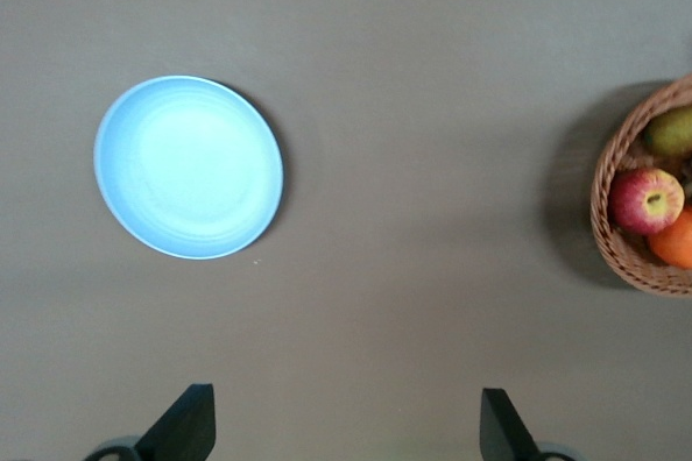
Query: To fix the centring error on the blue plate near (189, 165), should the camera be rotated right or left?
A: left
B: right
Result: A
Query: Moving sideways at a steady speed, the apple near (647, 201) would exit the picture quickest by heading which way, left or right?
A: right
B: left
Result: A
